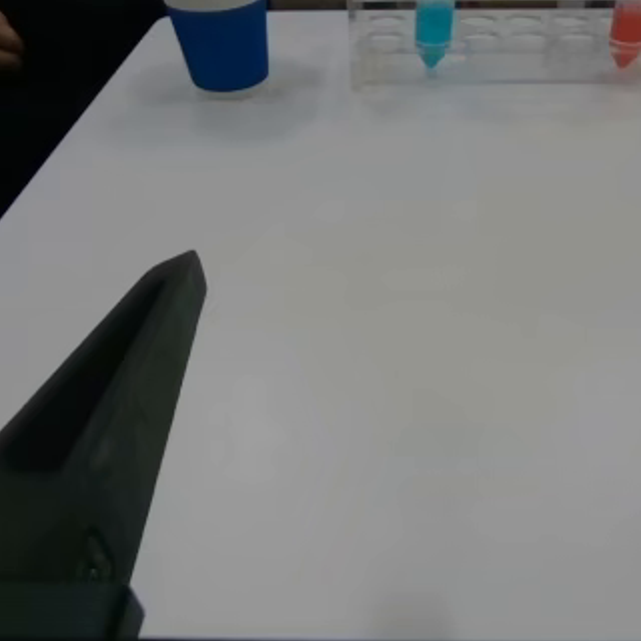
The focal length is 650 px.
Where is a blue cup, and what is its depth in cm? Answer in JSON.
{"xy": [233, 1], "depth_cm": 43.6}
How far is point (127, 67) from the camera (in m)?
0.53
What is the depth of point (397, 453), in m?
0.27
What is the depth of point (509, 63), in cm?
51.7
